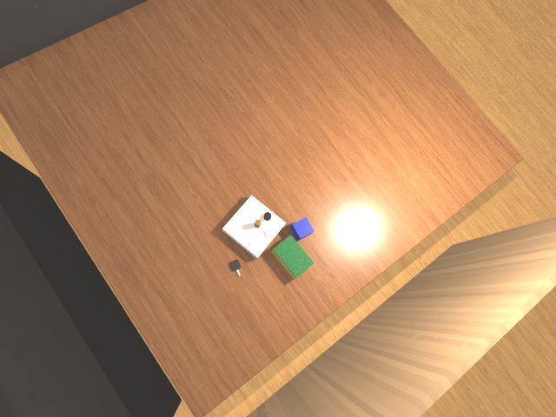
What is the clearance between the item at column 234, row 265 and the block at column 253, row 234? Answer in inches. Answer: 1.3 in
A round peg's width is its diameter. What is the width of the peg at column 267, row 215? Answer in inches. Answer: 0.8 in
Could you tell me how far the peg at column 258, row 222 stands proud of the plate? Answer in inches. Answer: 1.2 in
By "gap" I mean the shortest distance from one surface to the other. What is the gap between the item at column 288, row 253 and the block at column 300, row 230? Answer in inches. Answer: 0.4 in
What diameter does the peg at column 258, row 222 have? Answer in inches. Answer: 0.6 in
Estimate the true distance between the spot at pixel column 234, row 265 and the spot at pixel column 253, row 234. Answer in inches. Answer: 3.6 in
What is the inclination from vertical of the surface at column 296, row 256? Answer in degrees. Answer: 90°
